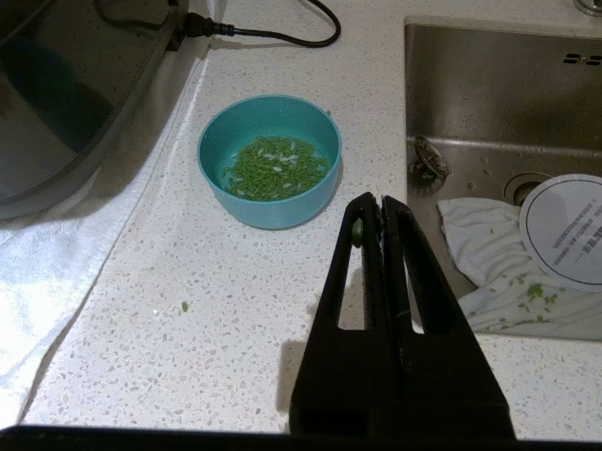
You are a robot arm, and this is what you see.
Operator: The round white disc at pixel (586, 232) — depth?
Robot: 0.531m
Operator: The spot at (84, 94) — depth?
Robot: 0.281m
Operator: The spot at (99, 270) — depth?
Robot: 0.332m
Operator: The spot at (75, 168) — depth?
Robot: 0.292m
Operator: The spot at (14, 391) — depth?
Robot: 0.289m
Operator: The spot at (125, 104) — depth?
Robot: 0.332m
